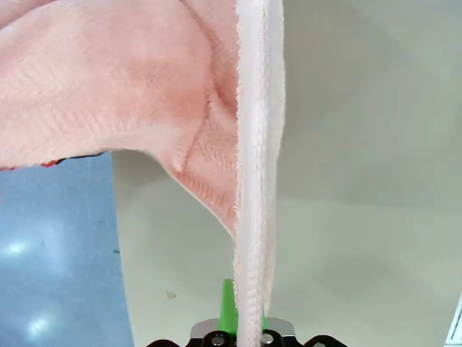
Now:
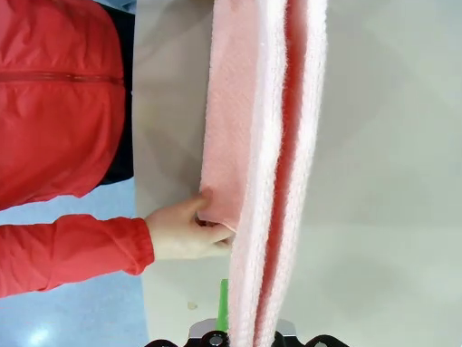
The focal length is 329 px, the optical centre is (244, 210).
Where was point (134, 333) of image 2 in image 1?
[129, 321]
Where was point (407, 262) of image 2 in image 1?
[386, 253]
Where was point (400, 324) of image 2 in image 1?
[380, 317]
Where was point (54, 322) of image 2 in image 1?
[51, 310]
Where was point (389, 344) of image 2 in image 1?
[369, 337]
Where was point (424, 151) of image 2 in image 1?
[404, 139]
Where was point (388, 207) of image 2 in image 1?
[365, 196]
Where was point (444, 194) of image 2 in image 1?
[425, 184]
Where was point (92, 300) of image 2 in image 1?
[88, 288]
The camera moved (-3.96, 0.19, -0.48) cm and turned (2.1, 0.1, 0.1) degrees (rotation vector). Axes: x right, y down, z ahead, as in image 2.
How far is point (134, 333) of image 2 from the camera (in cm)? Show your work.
Same point in image 1: (129, 321)
Lens distortion: too large to triangulate
Estimated depth ≈ 179.1 cm
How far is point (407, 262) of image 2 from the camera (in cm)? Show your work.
Same point in image 1: (386, 253)
Lens distortion: too large to triangulate
Estimated depth ≈ 46.2 cm
